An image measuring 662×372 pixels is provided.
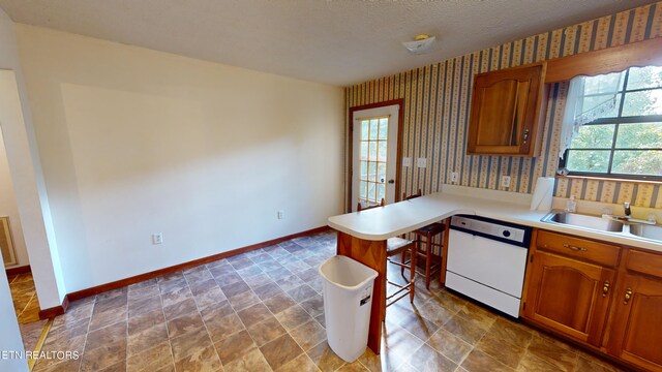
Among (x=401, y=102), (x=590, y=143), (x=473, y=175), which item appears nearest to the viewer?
(x=590, y=143)

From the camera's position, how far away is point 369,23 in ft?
6.13

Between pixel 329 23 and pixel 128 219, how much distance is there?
2.60 meters

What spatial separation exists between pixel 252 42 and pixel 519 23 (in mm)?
2169

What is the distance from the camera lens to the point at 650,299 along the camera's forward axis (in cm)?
143

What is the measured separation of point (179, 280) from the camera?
2.61m

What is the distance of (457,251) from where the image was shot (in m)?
2.25

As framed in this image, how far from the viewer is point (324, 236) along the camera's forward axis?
389 centimetres

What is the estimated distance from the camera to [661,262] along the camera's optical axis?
1.38 meters

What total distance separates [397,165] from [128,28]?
9.81ft

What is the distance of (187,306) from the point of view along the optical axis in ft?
7.26

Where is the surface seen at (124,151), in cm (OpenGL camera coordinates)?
(-198, 33, -237)

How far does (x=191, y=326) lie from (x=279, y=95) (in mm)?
2725

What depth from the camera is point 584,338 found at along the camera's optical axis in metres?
1.66

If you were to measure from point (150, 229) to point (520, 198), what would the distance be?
3.66 metres

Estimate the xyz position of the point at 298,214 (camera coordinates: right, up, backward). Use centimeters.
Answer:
(-50, -43, -378)

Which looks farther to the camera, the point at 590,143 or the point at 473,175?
the point at 473,175

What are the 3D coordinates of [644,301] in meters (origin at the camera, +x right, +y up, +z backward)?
(1.84, -0.68, -1.45)

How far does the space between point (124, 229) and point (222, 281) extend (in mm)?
1079

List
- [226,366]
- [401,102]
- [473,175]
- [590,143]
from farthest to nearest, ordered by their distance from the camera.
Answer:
[401,102]
[473,175]
[590,143]
[226,366]

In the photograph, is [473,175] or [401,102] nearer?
[473,175]

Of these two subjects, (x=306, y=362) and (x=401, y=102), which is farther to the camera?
(x=401, y=102)

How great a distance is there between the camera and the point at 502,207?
2.18 metres
